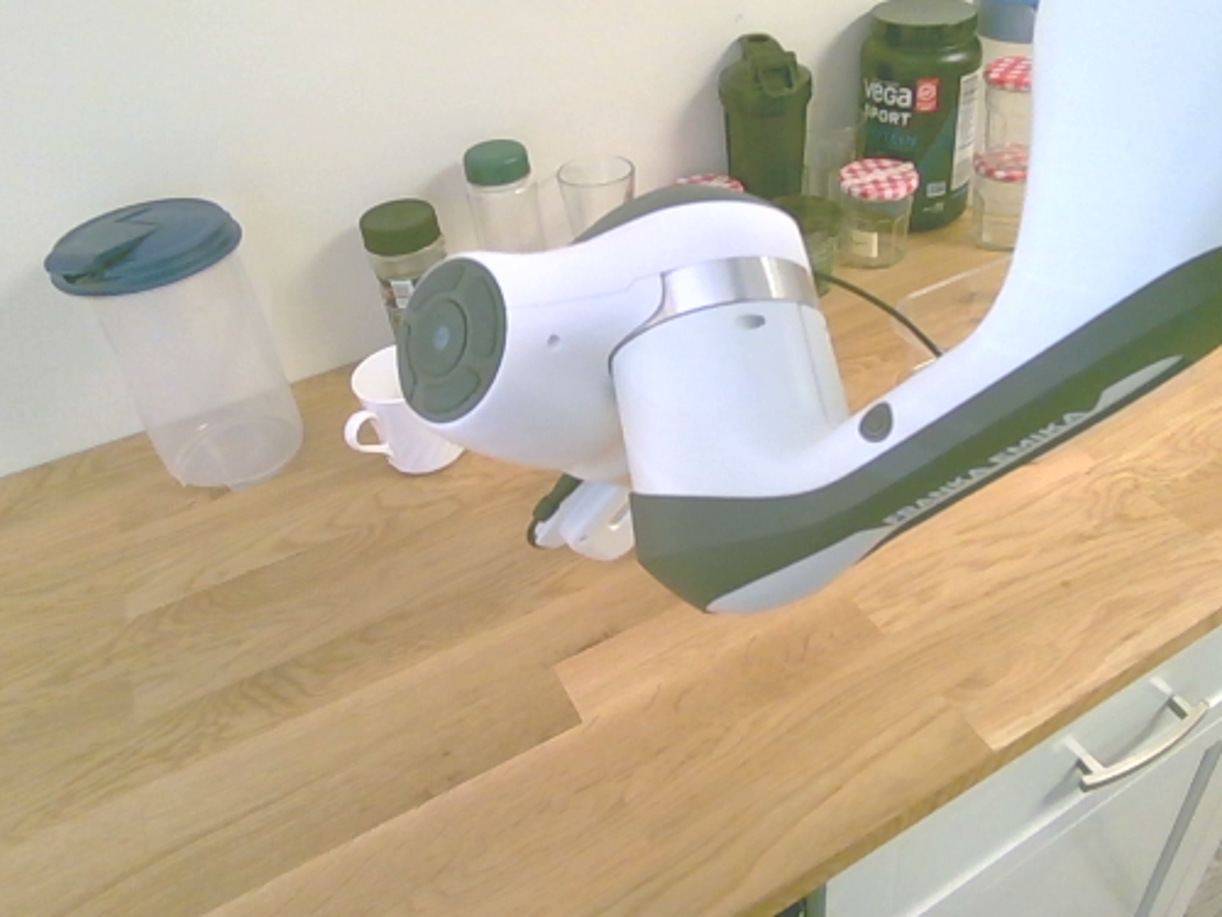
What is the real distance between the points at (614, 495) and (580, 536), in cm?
3.4
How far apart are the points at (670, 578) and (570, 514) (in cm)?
18.6
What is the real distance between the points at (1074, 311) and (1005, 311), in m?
0.021
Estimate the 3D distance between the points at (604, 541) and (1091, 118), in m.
0.398
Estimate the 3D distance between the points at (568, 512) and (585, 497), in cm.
1.4
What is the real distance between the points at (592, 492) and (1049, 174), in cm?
34.4
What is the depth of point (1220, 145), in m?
0.246
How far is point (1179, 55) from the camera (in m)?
0.243
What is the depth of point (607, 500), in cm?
55.1
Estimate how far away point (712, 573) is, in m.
0.363
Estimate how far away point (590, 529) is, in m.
0.559
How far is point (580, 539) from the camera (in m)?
0.561
